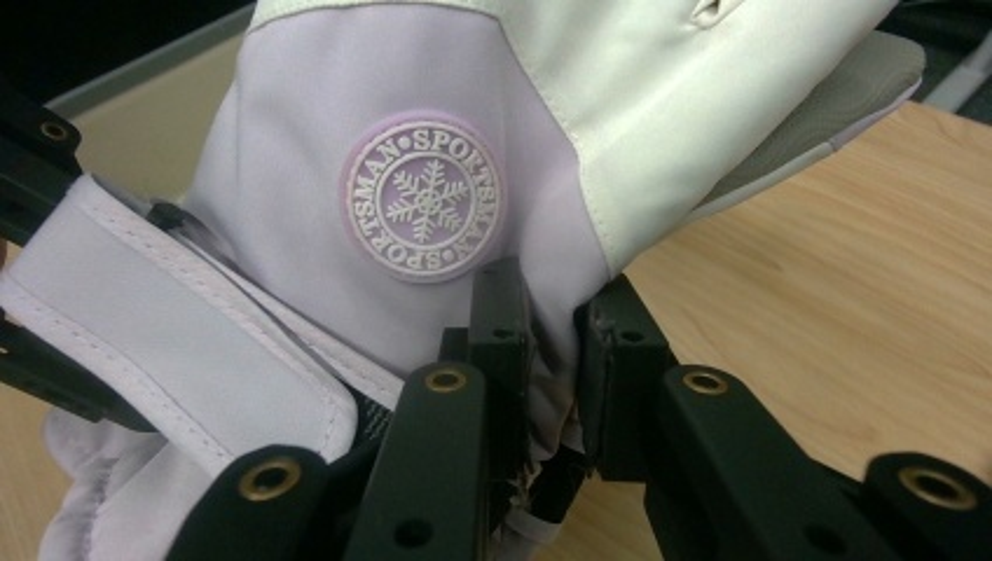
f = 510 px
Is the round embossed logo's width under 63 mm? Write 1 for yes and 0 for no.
1
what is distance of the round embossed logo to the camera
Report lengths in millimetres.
roughly 87 mm
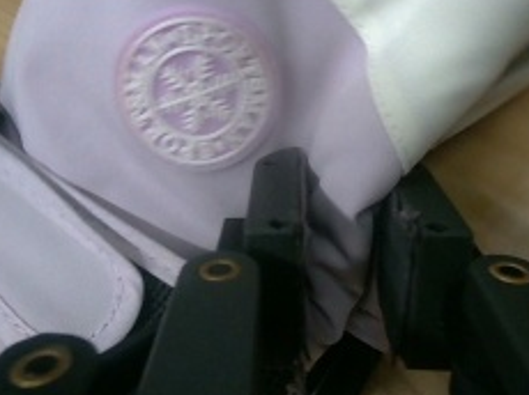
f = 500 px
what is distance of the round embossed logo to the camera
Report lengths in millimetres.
roughly 90 mm
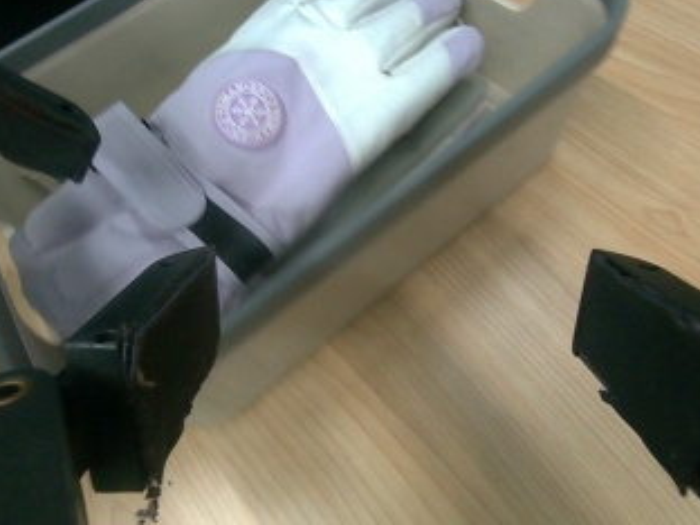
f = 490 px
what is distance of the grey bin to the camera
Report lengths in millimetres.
roughly 171 mm
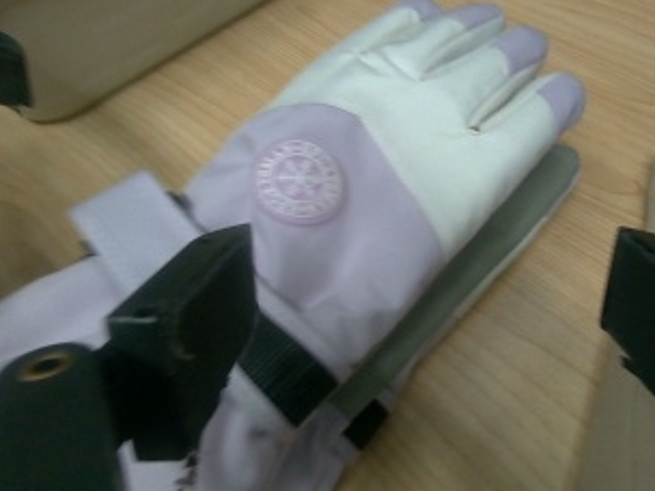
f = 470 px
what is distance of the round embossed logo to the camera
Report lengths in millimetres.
roughly 146 mm
